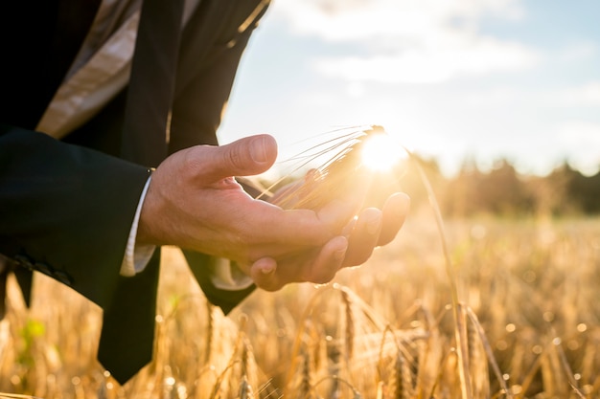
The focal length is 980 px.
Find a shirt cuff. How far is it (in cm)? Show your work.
Location: (133, 250)
Edge pixels: (131, 276), (149, 177)
Span in the image = √((149 - 131)² + (276 - 177)²) = 101 px
Physical span ≈ 7.5 cm
Distance = focal length · physical span / span in the image = 980 · 7.5 / 101 = 72.8 cm
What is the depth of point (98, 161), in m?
0.689
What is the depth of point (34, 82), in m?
0.834
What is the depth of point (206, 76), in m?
0.934
